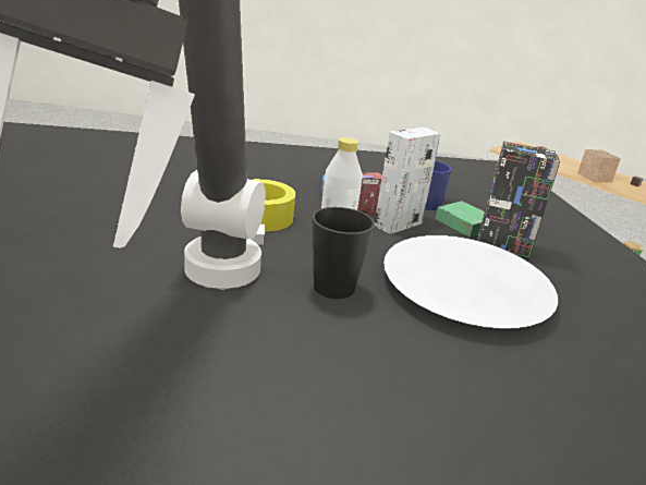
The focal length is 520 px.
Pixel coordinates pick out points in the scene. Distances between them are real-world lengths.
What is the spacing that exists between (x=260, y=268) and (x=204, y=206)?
0.137 m

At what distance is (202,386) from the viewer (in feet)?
1.743

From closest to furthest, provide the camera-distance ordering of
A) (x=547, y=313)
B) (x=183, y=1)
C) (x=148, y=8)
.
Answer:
1. (x=148, y=8)
2. (x=183, y=1)
3. (x=547, y=313)

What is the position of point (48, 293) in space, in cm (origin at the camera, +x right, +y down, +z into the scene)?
(-32.1, 6.0, 64.5)

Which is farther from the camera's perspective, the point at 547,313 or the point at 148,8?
the point at 547,313

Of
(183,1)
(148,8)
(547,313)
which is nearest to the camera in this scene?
(148,8)

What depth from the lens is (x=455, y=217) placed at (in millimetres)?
930

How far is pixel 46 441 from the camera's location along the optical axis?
0.459 m

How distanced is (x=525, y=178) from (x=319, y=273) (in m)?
0.372

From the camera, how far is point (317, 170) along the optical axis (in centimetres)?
113.8

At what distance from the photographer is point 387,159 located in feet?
2.803

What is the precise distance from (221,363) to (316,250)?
0.188 metres

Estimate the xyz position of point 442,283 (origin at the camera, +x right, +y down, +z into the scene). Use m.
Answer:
(0.176, 0.061, 0.750)

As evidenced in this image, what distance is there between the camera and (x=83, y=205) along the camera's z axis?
2.829 feet

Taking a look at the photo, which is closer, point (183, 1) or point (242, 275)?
point (183, 1)

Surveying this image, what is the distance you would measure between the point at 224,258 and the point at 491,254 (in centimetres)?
42.5

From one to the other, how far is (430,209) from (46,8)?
0.786 metres

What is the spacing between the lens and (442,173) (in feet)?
3.201

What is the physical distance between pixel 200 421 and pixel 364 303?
0.895ft

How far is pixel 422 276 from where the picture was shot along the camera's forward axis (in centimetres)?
76.4

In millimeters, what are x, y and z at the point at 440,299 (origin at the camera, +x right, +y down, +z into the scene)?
(164, 79, 712)

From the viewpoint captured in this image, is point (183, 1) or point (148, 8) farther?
point (183, 1)

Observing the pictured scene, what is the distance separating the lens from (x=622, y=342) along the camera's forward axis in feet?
2.191
